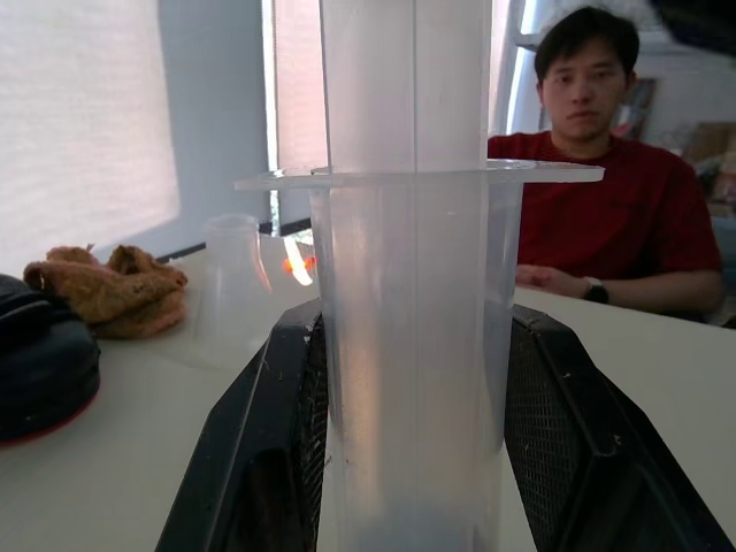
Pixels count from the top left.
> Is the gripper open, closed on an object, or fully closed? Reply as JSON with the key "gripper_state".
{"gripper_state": "closed on an object"}
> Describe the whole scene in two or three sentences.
Two black gripper fingers hold a large translucent plastic syringe-like tube upright above a white table. A crumpled brown cloth, a clear plastic container and a black object sit on the left side of the table. Across the table sits a person in a dark red T-shirt, and there are pale window blinds in the background.
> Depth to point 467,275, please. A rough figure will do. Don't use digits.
Three inches
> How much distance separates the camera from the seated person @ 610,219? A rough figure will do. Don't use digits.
Thirty-seven inches
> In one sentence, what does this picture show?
A gripper's black fingers are around a translucent plastic tube at a white table, with a person in a red shirt sitting on the far side.
